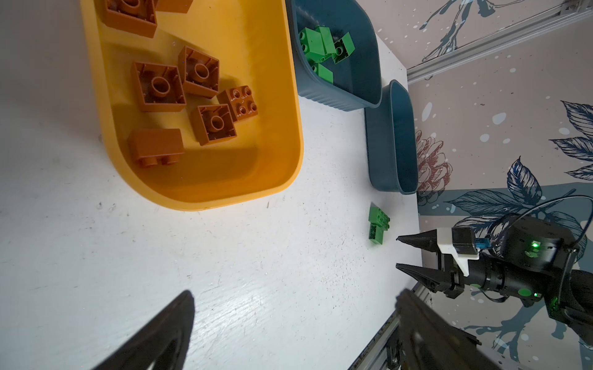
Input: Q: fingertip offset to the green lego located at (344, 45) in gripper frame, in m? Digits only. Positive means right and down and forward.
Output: 0.095, -0.123, 0.378
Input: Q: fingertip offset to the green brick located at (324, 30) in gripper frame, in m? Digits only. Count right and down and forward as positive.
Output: 0.051, -0.139, 0.336
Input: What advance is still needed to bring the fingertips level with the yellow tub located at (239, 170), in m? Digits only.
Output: 0.159
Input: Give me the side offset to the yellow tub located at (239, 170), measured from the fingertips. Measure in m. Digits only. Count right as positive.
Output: -0.061
